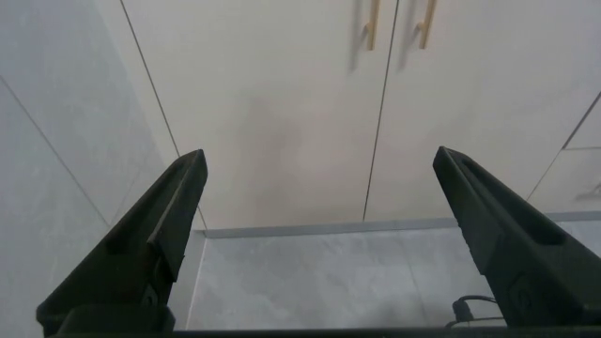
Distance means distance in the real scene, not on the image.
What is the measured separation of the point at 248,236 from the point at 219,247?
0.088 m

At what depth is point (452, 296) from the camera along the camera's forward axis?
761 millimetres

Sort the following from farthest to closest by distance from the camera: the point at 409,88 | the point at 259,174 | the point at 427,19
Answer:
the point at 259,174 → the point at 409,88 → the point at 427,19

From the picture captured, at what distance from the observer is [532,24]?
49.0cm

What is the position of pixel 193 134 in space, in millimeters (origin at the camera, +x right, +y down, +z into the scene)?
(-210, -75, 607)

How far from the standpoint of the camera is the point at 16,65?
29.3 centimetres

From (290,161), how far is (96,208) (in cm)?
36.4

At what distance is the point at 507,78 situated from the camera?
1.808 ft

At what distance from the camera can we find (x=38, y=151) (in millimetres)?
325

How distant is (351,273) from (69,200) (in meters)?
0.651

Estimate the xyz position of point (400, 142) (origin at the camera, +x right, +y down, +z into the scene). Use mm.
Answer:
(208, -64, 637)

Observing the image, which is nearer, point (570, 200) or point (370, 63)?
point (370, 63)

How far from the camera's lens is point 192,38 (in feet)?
1.615

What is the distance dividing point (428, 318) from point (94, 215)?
0.720 m

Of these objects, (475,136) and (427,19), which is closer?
(427,19)

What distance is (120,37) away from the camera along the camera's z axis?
458 mm

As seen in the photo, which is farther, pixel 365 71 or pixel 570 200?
pixel 570 200

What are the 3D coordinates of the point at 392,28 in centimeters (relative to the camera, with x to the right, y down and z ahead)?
(14.8, -23.0, 48.7)

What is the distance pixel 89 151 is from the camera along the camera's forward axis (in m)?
0.401

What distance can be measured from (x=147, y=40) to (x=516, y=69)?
2.053ft

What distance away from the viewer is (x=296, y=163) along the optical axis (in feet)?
2.190

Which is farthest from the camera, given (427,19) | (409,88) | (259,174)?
(259,174)

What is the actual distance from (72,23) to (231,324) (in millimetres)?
669
